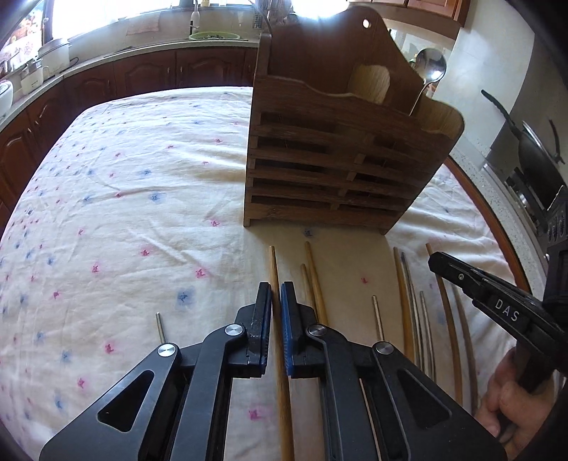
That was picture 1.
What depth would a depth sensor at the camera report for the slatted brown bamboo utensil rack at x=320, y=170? The camera is 13.8 centimeters from the slatted brown bamboo utensil rack at x=320, y=170.
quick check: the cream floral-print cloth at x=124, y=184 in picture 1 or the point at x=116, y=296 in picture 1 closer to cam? That would be the point at x=116, y=296 in picture 1.
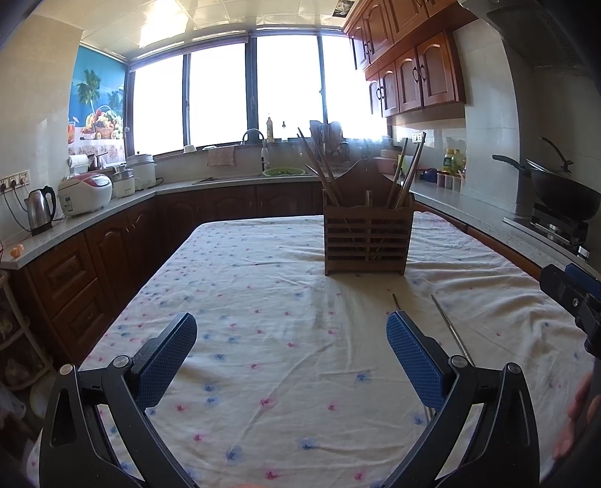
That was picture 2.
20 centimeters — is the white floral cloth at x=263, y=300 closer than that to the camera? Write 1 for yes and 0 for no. 0
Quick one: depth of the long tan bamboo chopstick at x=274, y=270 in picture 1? It's 14.7 centimeters away.
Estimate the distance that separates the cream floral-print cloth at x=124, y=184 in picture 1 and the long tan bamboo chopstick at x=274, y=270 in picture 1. approx 16.7 centimeters
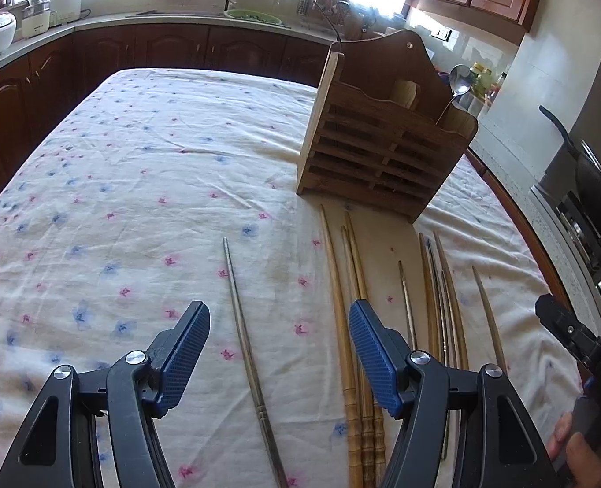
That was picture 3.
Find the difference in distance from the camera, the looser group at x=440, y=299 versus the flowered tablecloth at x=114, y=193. It's 3.6 centimeters deeper.
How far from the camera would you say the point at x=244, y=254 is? That's 19.8 centimeters.
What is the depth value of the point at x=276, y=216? 23.1 centimeters or so.
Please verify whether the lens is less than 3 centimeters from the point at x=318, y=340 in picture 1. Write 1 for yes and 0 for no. 0
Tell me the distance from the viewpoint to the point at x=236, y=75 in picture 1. 91.3 centimeters, roughly.
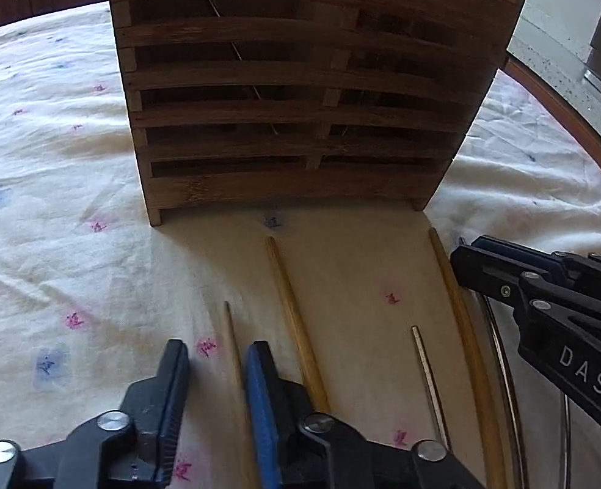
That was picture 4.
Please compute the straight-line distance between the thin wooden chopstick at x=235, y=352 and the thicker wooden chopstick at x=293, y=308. Straight line: 2.7 centimeters.
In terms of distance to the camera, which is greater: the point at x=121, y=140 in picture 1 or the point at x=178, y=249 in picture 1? It would be the point at x=121, y=140 in picture 1.
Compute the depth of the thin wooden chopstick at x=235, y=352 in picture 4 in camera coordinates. The camera is 12.5 centimeters from the thin wooden chopstick at x=235, y=352 in picture 4.
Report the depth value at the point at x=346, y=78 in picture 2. Depth: 174.2 centimeters.
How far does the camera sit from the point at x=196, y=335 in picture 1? The point at x=196, y=335 in picture 1 sits about 11.8 centimeters away.
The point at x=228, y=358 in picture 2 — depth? Roughly 21.8 centimeters.
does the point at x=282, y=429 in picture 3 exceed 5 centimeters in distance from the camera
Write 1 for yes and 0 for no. 1
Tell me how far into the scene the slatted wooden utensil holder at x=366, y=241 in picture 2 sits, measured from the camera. Looks like 35.0 centimeters.
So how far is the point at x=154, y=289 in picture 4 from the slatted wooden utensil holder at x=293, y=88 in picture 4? It comes to 8.9 centimeters.
